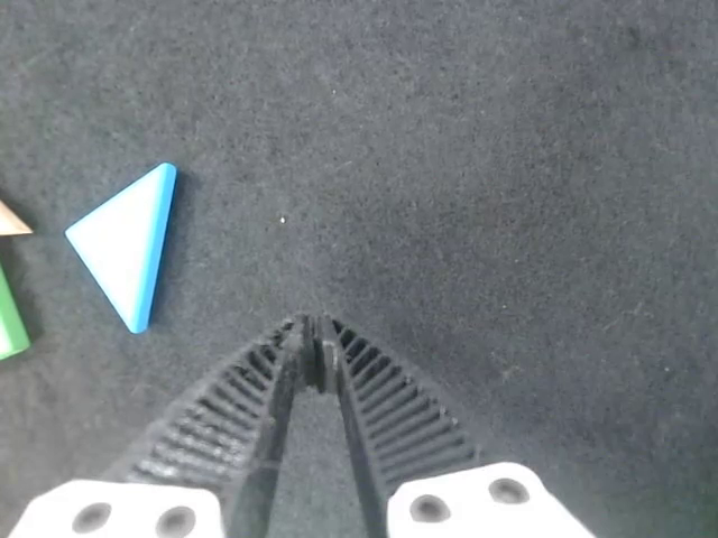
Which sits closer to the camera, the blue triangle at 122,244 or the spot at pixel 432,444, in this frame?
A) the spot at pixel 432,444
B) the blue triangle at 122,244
A
